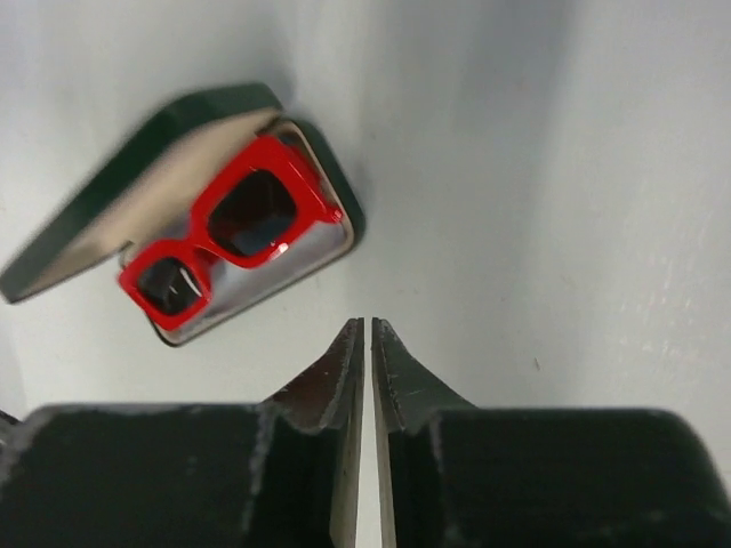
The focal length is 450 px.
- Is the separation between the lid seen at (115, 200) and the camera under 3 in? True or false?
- False
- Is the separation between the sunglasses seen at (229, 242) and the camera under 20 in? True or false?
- True
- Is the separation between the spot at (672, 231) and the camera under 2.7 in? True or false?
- False
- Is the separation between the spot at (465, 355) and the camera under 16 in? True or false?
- True
